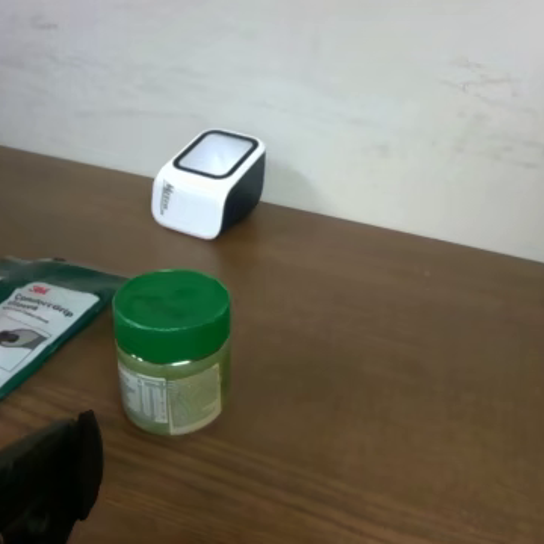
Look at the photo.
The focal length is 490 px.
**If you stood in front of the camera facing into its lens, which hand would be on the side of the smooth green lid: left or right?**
right

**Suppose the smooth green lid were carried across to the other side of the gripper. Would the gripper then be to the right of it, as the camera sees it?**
no

